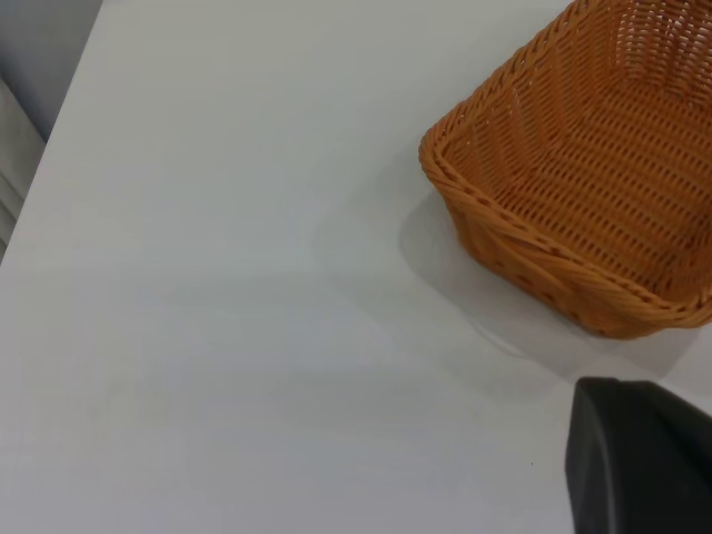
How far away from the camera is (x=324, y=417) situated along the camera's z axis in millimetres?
440

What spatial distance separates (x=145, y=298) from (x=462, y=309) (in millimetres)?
226

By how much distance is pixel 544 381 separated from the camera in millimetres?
450

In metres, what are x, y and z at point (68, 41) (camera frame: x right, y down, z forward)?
(-0.366, -0.290, 0.855)

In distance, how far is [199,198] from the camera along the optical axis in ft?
1.765

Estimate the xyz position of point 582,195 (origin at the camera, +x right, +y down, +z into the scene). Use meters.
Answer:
(0.161, -0.059, 0.504)

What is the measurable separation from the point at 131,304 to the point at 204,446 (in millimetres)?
123

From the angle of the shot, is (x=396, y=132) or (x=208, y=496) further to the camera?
(x=396, y=132)

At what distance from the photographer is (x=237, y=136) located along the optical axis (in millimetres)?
572

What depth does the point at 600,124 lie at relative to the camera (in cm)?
54.6

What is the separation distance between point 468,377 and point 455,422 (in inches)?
1.27

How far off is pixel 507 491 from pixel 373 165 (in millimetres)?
271

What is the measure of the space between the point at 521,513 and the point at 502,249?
0.515ft

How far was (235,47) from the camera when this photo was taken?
2.068 feet

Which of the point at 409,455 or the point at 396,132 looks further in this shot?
the point at 396,132

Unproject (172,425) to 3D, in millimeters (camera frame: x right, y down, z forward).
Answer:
(-122, 97, 440)

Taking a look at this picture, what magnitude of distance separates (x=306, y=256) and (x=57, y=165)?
0.745 feet

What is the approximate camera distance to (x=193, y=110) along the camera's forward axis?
58.9cm

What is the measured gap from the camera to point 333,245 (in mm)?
511

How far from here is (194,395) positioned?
1.479 ft

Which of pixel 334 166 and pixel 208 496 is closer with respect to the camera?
pixel 208 496
